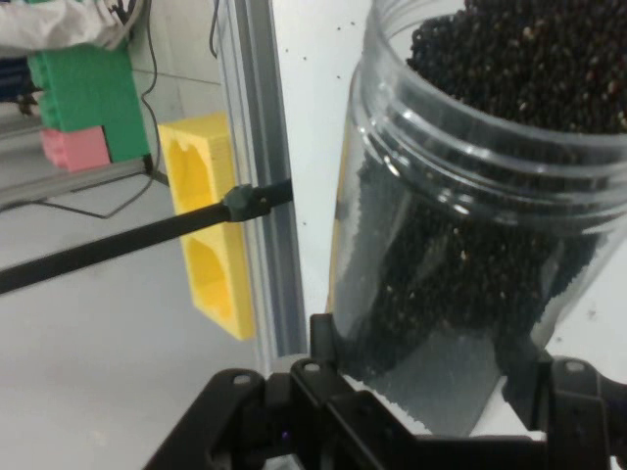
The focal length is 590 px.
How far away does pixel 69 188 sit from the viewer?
1895 millimetres

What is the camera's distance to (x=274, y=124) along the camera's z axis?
700mm

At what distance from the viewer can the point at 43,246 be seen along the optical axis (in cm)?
158.8

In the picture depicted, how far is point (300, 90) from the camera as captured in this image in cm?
51.9

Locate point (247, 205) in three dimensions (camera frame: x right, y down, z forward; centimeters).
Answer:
(-6.6, -3.0, 59.2)

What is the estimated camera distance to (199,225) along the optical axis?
1.930ft

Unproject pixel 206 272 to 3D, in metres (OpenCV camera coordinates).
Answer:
(-0.160, 0.057, 0.880)

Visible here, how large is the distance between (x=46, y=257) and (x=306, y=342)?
398mm

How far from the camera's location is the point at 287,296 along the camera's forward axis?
78.0cm

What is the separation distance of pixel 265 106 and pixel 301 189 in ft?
0.547

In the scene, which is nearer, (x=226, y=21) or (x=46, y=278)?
(x=46, y=278)

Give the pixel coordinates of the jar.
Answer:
(480, 206)

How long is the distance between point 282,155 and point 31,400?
63.2 centimetres

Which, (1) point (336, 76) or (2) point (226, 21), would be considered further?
(2) point (226, 21)

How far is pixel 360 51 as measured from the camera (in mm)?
448

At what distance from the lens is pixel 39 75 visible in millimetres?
1783

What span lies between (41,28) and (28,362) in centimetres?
98.1

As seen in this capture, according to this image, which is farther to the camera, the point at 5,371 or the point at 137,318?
the point at 137,318
